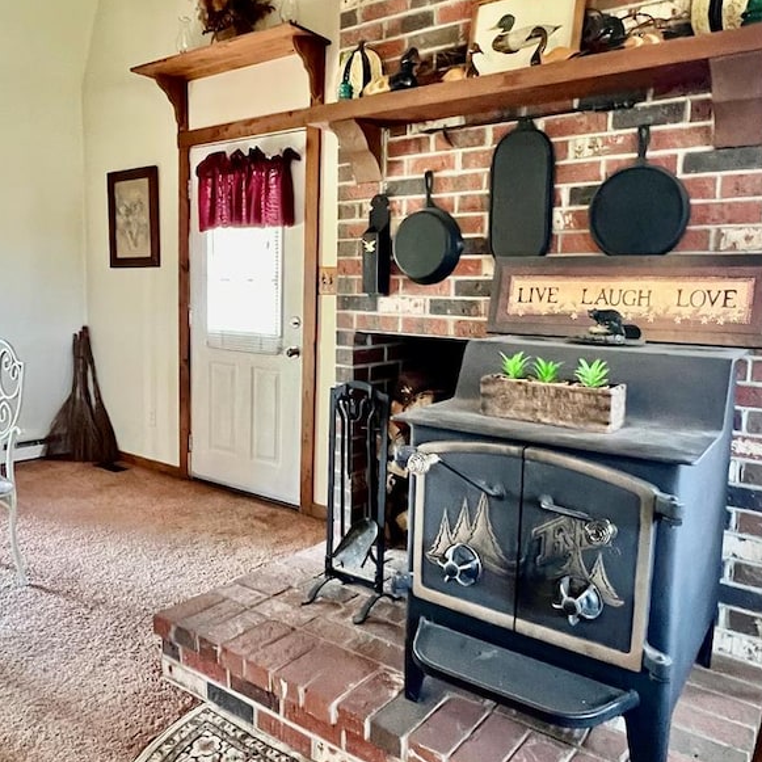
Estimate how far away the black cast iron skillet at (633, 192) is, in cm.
193.3
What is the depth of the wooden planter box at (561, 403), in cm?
153.8
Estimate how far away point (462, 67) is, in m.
2.172
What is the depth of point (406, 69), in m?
2.243
